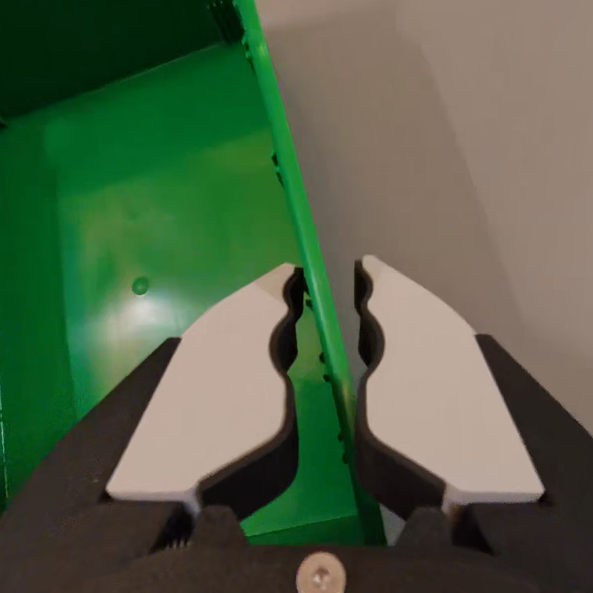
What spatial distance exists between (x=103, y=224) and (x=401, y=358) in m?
0.208

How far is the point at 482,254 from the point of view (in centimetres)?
18.7

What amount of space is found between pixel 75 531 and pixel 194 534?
0.056 feet

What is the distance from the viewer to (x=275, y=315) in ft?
0.336

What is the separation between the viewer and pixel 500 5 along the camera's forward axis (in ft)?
0.679

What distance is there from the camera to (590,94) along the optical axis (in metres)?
0.187

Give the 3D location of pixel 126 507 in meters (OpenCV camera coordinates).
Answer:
(-0.025, 0.032, 0.064)

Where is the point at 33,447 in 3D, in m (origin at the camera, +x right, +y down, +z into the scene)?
(-0.132, 0.077, 0.222)

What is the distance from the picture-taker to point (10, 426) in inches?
8.87

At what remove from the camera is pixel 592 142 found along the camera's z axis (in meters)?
0.183

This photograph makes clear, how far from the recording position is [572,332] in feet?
0.559

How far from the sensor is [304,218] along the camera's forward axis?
0.111 m

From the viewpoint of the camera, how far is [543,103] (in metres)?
0.192

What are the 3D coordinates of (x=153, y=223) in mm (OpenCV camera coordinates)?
(-76, -40, 233)
